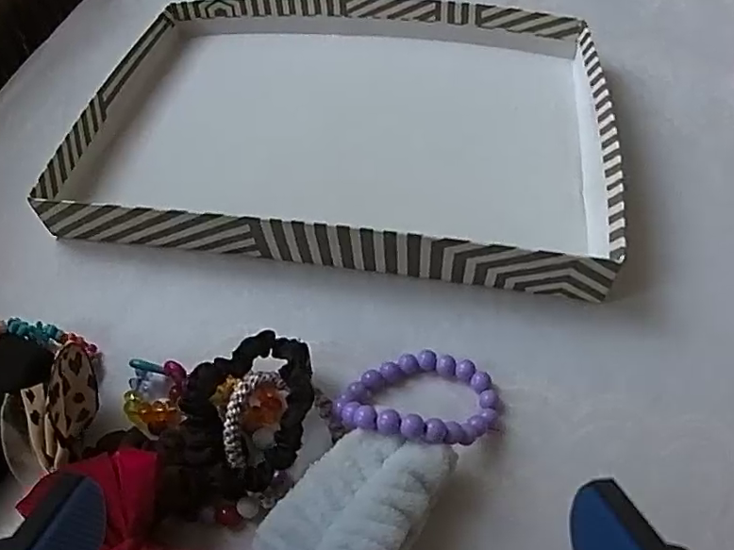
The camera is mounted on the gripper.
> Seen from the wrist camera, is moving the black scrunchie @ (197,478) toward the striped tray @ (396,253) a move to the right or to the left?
right
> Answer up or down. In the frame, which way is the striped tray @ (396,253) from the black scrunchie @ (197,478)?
up
